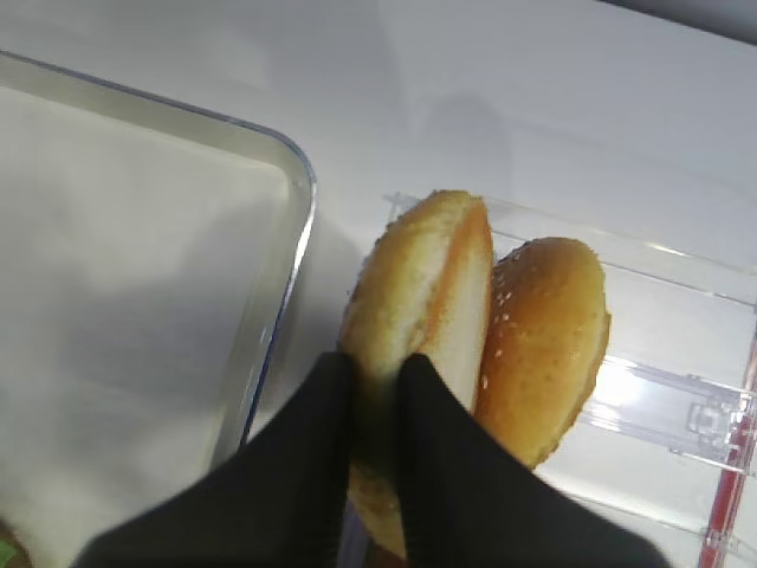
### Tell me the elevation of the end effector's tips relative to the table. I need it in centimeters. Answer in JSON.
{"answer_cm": 15.6}

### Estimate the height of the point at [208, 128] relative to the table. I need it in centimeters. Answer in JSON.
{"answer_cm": 1.7}

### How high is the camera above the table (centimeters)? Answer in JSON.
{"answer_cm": 28.0}

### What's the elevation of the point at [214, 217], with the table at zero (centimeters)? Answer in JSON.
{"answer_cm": 0.0}

